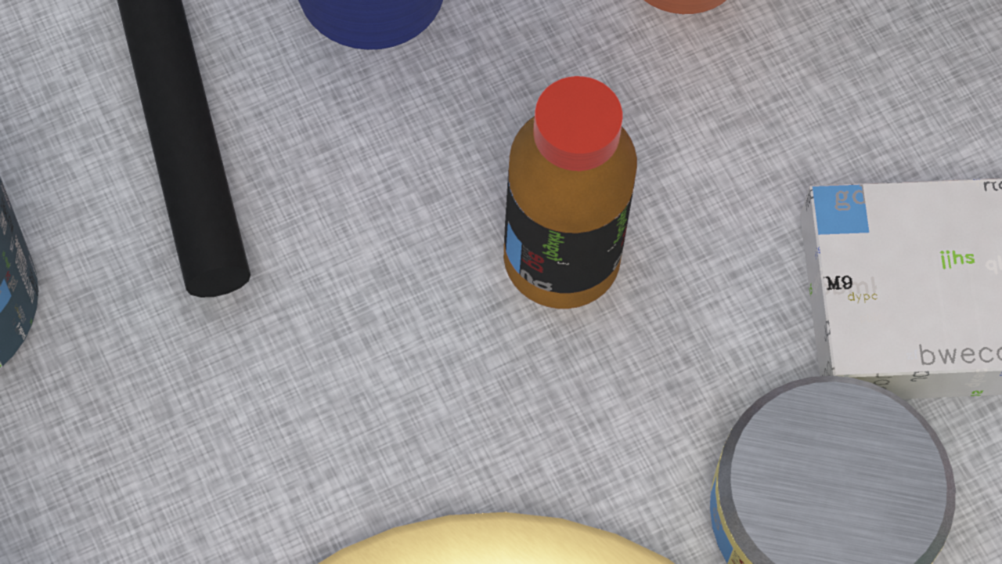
A gripper closing on the bottle needs an opening of about 4.4 cm.
As the crow flies, the can near (832, 479) to the bottle near (569, 195) is 13.8 cm.
